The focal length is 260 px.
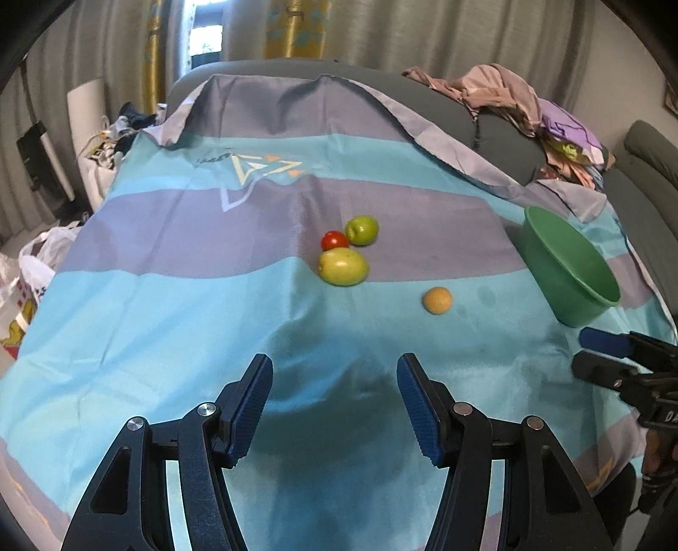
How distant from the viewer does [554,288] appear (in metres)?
0.234

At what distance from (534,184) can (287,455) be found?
780 mm

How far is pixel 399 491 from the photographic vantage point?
0.412ft

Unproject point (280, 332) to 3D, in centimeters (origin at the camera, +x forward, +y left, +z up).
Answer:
(16.6, 3.7, -2.7)

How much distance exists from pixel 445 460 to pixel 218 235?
280 mm

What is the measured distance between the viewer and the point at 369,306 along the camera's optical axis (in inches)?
9.12

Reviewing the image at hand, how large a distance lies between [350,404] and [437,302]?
129 mm

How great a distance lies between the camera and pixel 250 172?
0.336 metres

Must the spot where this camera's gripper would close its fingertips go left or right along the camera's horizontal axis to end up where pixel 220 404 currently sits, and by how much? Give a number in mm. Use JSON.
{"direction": "left", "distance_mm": 41}

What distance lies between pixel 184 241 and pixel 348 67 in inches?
21.08

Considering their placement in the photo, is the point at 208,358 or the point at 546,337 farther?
the point at 546,337

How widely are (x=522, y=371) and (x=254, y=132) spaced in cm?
60.0

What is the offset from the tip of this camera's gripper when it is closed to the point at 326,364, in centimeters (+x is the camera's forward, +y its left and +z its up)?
(2.8, 0.7, -1.1)

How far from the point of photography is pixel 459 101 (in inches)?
19.15

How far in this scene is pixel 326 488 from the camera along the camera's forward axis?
0.122 meters

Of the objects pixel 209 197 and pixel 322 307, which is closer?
pixel 322 307

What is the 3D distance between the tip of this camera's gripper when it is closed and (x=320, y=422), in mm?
45

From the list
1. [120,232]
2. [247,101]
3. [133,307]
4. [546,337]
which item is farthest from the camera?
[247,101]

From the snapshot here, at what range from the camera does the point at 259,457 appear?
124mm

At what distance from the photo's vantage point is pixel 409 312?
23.3 cm

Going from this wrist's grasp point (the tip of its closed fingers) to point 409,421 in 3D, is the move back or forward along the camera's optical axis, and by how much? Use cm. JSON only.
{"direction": "forward", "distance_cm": 2.5}

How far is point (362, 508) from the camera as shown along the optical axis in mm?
117

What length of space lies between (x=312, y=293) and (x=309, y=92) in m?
0.463

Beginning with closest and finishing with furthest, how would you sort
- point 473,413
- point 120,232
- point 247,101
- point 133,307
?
point 473,413
point 133,307
point 120,232
point 247,101

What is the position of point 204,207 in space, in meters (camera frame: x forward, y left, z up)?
(0.289, 0.170, 0.105)

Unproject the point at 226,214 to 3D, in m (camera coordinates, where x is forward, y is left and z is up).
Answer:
(0.286, 0.135, 0.092)

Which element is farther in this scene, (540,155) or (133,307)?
(540,155)
